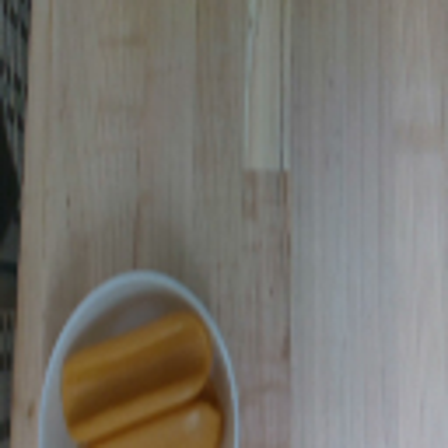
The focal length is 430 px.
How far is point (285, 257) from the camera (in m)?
0.286
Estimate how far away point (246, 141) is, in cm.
29.4
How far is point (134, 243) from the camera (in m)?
0.294
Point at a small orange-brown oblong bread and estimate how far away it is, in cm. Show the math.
Pixel: (152, 358)
Edges: (64, 406), (209, 345)
Size in the image = √((209 − 64)² + (406 − 345)²) = 157 px
Physical size ≈ 9.1 cm
Distance = focal length × physical size ÷ size in the image = 430 × 9.1 ÷ 157 = 24.9 cm
